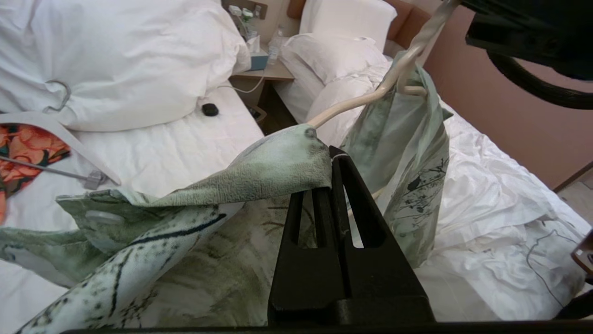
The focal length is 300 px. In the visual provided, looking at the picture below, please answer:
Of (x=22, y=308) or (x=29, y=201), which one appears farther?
(x=29, y=201)

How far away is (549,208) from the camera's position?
130.2 cm

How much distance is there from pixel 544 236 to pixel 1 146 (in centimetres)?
179.7

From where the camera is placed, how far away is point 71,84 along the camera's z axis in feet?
2.598

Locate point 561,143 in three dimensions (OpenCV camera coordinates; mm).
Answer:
(1919, -205, 2145)

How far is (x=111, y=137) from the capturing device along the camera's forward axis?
0.878m

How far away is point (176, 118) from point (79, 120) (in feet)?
0.924

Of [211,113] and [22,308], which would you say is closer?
[22,308]

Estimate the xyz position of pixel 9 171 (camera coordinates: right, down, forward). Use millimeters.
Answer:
(-657, -1, 683)

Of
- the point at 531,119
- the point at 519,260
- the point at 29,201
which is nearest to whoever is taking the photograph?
the point at 29,201

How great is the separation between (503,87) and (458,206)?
1649 millimetres

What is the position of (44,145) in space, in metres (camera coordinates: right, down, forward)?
(-0.642, -0.067, 0.758)

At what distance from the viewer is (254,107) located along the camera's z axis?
1769 mm

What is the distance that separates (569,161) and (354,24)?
1.850 m

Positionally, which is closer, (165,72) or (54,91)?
(54,91)

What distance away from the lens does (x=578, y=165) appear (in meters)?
2.144

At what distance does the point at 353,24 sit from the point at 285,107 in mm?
723

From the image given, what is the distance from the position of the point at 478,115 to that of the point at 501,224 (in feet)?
5.062

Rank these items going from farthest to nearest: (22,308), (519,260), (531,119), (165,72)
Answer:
(531,119) > (519,260) > (165,72) > (22,308)

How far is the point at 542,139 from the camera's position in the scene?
219.5 cm

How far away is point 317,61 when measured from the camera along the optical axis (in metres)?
1.666

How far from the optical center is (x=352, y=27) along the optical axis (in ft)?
6.589

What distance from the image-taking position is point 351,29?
2.008 meters
